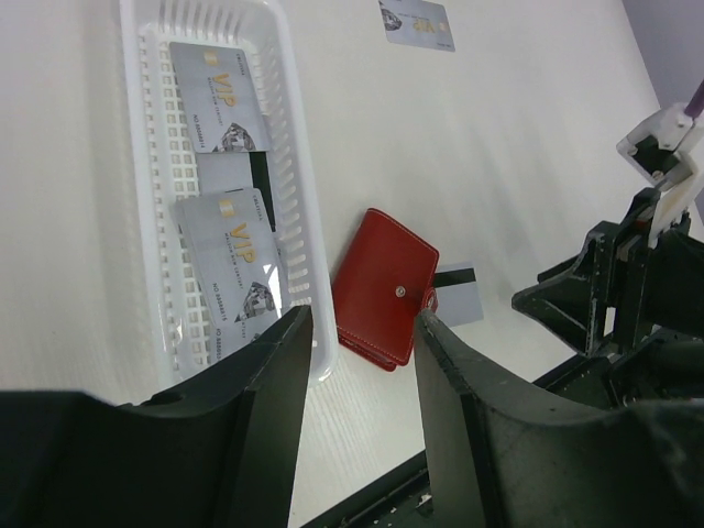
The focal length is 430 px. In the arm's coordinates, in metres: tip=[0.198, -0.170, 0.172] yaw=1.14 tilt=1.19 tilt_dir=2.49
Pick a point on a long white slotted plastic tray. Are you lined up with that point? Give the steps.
Long white slotted plastic tray: at (253, 26)
Where the gripper would land if it went straight down: (247, 349)
Error right in the picture ≈ -0.019 m
Error up in the picture ≈ 0.230 m
Picture right, in the arm's axes = (cos(yaw), sin(yaw)) = (cos(1.14), sin(1.14)) = (0.418, 0.909)
Picture up, in the arm's axes = (-sin(yaw), cos(yaw)) = (-0.909, 0.418)
Move = error right × picture right + error up × picture up = -0.019 × (0.418, 0.909) + 0.230 × (-0.909, 0.418) = (-0.217, 0.079) m
Target = tip + move = (0.198, -0.170) + (-0.217, 0.079) = (-0.019, -0.091) m
Length of the move = √((-0.217)² + 0.079²) = 0.231 m
Lined up (within 0.02 m)? 0.231 ≥ 0.02, so no
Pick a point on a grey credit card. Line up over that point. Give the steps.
Grey credit card: at (223, 114)
Where the gripper would land if it went straight down: (247, 349)
Error right in the picture ≈ -0.032 m
Error up in the picture ≈ 0.159 m
Picture right, in the arm's axes = (cos(yaw), sin(yaw)) = (cos(1.14), sin(1.14)) = (0.418, 0.909)
Picture up, in the arm's axes = (-sin(yaw), cos(yaw)) = (-0.909, 0.418)
Move = error right × picture right + error up × picture up = -0.032 × (0.418, 0.909) + 0.159 × (-0.909, 0.418) = (-0.158, 0.037) m
Target = tip + move = (0.198, -0.170) + (-0.158, 0.037) = (0.040, -0.133) m
Length of the move = √((-0.158)² + 0.037²) = 0.162 m
Lined up to begin with (within 0.02 m)? 0.162 ≥ 0.02, so no
